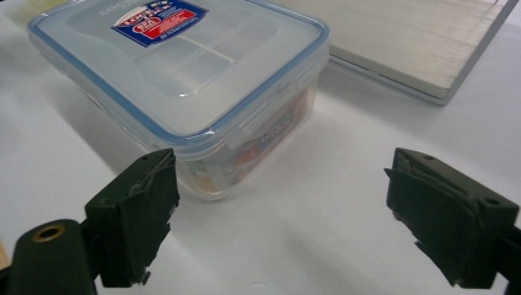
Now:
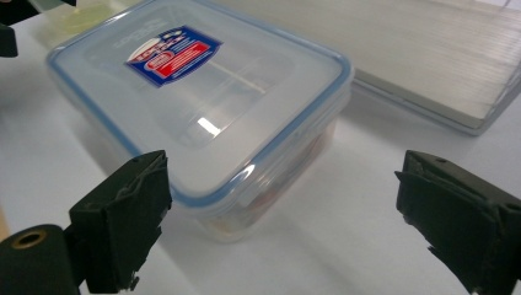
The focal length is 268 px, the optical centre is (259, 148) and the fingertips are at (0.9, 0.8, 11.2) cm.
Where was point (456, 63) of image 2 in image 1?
[424, 42]
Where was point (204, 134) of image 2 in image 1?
[191, 85]
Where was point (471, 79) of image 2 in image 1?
[437, 55]
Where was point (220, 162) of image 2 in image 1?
[206, 108]
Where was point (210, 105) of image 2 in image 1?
[197, 60]
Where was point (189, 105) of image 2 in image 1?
[176, 61]
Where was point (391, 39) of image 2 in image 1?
[367, 23]
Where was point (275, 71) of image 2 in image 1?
[259, 34]
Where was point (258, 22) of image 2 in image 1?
out of view
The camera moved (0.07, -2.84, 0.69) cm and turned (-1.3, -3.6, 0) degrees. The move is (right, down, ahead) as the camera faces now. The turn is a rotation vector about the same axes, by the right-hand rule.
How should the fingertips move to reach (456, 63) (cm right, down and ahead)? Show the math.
In image 1: (424, 42)
Lens distortion: small
Corrected for the turn = (424, 42) rotated by (1.3, 3.6, 0) degrees = (450, 30)
Parallax in y = 30 - 63 = -33 px
Pixels from centre = 30 - 148 = -118 px
Depth = (focal length × move down - pixels from centre × move ahead) / parallax = (268 × (-2.84) - (-118) × 0.69) / (-33) = (-761.12 - (-81.42)) / (-33) = -679.7 / (-33) = 20.6 cm
Right of the camera ≈ 15.4 cm
Down from the camera ≈ -6.6 cm
From the fingertips = (right, down, depth) - fingertips = (15.4, -6.6, 20.6) - (0.9, 0.8, 11.2) = (14.5, -7.4, 9.4) cm
Between the fingers? no
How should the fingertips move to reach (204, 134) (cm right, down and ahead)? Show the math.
In image 1: (191, 85)
Lens distortion: small
Corrected for the turn = (191, 85) rotated by (1.3, 3.6, 0) degrees = (208, 79)
Parallax in y = 79 - 134 = -55 px
Pixels from centre = 79 - 148 = -69 px
Depth = (focal length × move down - pixels from centre × move ahead) / parallax = (268 × (-2.84) - (-69) × 0.69) / (-55) = (-761.12 - (-47.61)) / (-55) = -713.51 / (-55) = 13.0 cm
Right of the camera = (x - centre x) × depth / focal length = (204 - 259) × 13.0 / 268 = -2.7 cm
Down from the camera = (y - centre y) × depth / focal length = (134 - 148) × 13.0 / 268 = -0.7 cm
From the fingertips = (right, down, depth) - fingertips = (-2.7, -0.7, 13.0) - (0.9, 0.8, 11.2) = (-3.6, -1.5, 1.8) cm
Between the fingers? no
